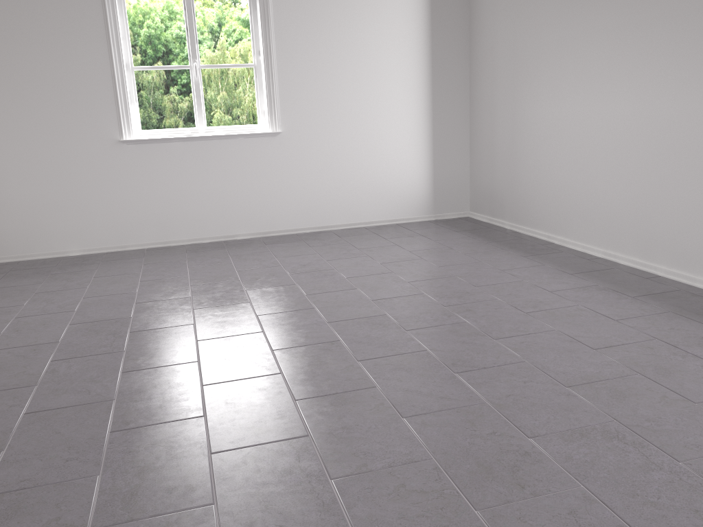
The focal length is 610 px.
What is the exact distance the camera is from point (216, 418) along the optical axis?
6.60 feet

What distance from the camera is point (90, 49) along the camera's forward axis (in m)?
4.48

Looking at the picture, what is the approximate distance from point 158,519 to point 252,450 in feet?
1.18

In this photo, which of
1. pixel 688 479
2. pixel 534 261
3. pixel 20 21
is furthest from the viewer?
pixel 20 21

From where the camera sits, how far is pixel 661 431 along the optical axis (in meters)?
1.80

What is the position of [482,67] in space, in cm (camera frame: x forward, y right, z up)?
(511, 110, 164)

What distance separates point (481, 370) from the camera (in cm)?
229

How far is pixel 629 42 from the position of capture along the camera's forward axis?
3473mm

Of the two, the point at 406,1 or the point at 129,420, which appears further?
the point at 406,1

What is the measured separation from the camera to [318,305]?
3.18 metres

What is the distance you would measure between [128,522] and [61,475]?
35 cm

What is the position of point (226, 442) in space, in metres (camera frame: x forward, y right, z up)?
(1.86, -0.38, -0.55)

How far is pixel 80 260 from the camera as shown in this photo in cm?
456

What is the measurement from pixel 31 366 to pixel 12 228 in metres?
2.49

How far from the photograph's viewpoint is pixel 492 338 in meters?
2.61

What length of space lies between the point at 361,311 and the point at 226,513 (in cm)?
162

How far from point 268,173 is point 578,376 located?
3.41 meters

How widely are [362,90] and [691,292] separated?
10.00 ft

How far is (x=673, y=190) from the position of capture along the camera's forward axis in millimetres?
3278

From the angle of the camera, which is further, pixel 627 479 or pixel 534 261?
pixel 534 261

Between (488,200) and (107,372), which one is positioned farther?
(488,200)

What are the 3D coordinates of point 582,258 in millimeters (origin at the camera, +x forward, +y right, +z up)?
(3886, 1474, 33)

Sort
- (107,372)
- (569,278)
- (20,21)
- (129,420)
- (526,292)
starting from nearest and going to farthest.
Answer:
(129,420) < (107,372) < (526,292) < (569,278) < (20,21)
